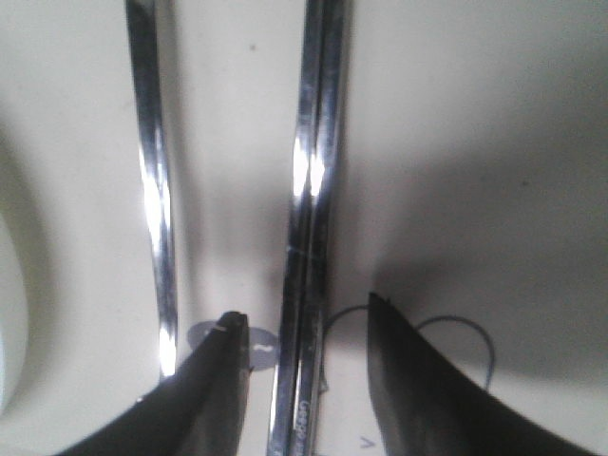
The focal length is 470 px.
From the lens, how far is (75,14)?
0.385 ft

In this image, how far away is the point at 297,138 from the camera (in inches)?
4.54

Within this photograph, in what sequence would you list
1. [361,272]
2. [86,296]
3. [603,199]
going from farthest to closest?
[86,296] > [361,272] > [603,199]

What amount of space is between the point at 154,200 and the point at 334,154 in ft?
0.174

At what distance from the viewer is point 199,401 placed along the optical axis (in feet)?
0.248

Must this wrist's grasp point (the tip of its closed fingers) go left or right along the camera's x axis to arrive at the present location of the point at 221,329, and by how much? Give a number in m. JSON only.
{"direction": "left", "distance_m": 0.020}

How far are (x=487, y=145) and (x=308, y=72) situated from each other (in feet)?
0.144

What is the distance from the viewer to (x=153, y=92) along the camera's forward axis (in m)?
0.118

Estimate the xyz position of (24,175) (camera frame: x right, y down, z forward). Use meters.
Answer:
(-0.081, -0.012, 0.138)

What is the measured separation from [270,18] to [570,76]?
0.065m

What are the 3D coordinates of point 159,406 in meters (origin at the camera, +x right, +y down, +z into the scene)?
(-0.022, 0.030, 0.075)

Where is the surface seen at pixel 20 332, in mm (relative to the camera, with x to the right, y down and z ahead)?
(-91, 37, 153)

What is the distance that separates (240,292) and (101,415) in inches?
3.11

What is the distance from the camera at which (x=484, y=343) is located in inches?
4.88

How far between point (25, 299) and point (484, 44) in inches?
5.98

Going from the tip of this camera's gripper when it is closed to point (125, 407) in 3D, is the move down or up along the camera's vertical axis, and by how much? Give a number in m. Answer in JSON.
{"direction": "down", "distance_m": 0.034}

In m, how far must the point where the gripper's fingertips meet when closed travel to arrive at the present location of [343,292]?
0.019

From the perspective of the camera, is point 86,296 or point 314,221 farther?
point 86,296

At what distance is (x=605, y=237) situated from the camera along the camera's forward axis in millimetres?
108

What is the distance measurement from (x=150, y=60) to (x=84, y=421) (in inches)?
5.21

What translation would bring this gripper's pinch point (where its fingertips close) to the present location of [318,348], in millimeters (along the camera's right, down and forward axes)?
(2, 6, 19)

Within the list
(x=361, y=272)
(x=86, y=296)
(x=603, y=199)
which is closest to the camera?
(x=603, y=199)

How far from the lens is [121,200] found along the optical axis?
0.440 ft

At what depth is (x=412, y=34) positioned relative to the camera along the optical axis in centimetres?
10.2

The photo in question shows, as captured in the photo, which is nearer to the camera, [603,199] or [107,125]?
[603,199]

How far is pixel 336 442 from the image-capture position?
148 millimetres
